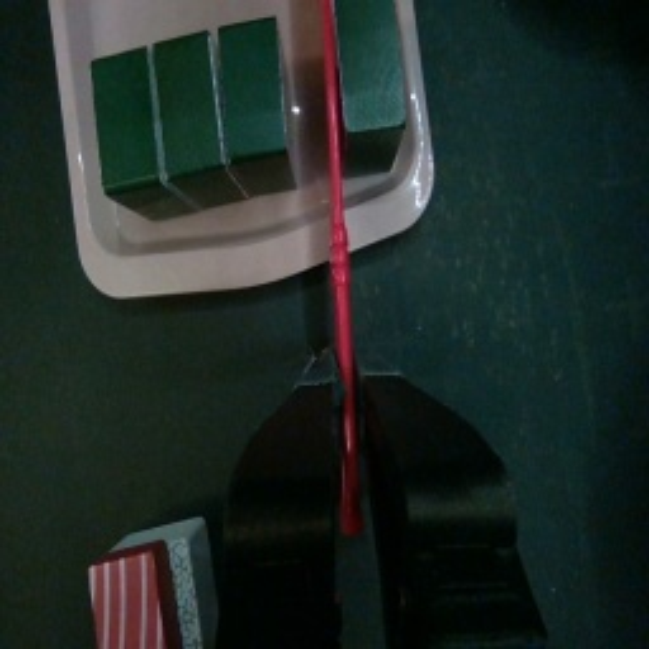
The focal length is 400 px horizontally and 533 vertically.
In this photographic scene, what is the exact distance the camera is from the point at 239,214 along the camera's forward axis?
186 mm

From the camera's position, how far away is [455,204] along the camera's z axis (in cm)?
18.3

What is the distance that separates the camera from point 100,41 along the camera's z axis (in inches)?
7.73

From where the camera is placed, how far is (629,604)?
0.557 ft

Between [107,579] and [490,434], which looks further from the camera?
[490,434]

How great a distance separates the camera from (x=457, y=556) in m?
0.07

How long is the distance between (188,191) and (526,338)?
0.507 feet

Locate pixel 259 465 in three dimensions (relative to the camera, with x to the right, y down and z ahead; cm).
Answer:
(-1.3, 2.1, 7.7)

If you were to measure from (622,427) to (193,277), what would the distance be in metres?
0.20

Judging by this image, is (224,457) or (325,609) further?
(224,457)

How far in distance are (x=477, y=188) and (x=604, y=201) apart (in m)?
0.06

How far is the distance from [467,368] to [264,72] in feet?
0.41

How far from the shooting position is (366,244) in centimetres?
17.8

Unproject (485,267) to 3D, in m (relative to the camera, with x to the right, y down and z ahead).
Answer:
(0.072, -0.019, 0.181)

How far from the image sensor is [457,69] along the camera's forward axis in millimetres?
187

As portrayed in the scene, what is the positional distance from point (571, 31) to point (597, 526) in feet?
0.56

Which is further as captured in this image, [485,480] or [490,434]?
[490,434]

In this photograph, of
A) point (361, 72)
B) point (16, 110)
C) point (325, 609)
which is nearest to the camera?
point (325, 609)

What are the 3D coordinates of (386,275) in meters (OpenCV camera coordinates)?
(0.027, -0.016, 0.183)

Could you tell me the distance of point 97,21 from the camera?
0.20 meters

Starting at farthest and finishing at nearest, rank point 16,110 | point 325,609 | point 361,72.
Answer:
point 16,110 → point 361,72 → point 325,609

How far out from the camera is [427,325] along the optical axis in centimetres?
18.0

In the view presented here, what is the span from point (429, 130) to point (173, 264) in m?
0.13
